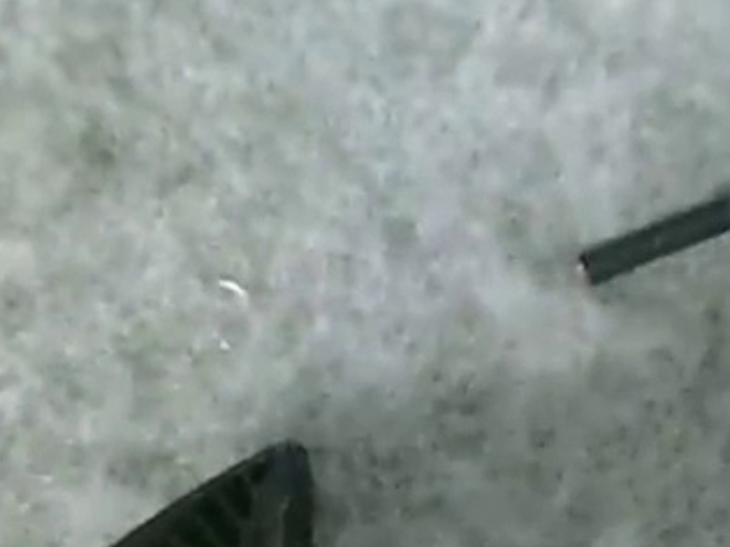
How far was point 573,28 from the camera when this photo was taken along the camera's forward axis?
10.5cm

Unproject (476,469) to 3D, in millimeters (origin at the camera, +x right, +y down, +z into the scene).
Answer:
(13, 22, 118)

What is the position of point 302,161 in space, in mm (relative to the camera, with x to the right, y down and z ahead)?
(-6, -12, 108)

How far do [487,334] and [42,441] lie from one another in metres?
0.051

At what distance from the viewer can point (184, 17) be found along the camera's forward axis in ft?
0.343

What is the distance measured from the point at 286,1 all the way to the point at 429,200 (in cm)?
2.5

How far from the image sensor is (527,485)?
11.9 cm

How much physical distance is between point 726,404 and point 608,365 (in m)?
0.015

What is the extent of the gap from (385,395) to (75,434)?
0.035 m

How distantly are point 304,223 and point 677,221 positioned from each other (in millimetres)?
39

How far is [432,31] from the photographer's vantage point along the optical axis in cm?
10.5

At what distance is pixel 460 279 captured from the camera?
11.2 centimetres

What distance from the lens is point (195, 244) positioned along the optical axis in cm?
11.1

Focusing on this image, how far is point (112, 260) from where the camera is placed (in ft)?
0.365

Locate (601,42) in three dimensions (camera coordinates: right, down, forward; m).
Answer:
(0.024, -0.023, 0.105)

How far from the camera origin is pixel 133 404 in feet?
0.380

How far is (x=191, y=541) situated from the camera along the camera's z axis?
104 millimetres
